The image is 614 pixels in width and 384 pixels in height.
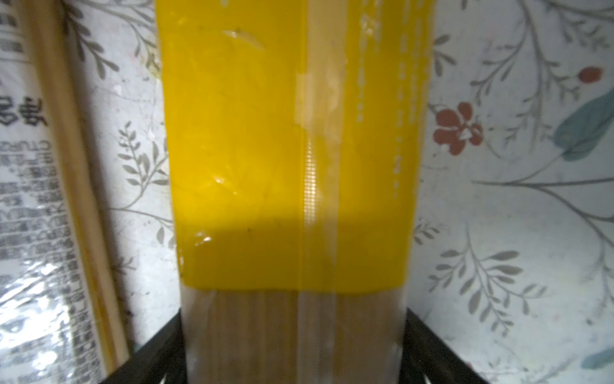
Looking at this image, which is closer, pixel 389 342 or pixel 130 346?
pixel 389 342

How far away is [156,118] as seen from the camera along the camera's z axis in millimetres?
82

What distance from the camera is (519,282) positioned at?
9.2cm

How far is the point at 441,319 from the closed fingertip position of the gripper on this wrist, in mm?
66

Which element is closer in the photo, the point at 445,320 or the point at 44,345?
the point at 44,345

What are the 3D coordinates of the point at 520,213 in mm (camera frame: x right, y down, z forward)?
(92, 10, 87)

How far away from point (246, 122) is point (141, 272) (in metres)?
0.079

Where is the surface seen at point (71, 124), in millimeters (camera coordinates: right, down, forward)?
(-78, -20, 75)

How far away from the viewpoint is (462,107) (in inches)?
3.18

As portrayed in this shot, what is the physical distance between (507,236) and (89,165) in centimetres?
17.2

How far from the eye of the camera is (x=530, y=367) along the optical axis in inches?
3.90

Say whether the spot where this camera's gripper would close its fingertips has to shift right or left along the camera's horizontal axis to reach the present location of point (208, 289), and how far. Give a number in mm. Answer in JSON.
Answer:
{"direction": "left", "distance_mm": 27}

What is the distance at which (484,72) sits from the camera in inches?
3.10

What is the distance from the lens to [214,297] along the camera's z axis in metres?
0.069

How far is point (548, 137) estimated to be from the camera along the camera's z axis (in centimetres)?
8.2

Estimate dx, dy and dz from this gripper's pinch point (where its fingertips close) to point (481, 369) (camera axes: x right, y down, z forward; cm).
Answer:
(8.8, 2.9, 0.5)

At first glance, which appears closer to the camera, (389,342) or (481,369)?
(389,342)

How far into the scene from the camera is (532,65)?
0.256ft

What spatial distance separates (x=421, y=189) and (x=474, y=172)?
0.021 meters

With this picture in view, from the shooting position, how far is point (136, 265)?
3.63 inches

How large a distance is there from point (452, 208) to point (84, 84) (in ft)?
0.491

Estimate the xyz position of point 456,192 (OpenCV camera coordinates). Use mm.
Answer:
(65, 2, 86)

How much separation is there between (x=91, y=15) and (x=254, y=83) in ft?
0.225

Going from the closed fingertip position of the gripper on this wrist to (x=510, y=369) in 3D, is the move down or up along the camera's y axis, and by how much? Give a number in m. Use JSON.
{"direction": "down", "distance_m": 0.028}

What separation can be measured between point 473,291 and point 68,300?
0.519 ft
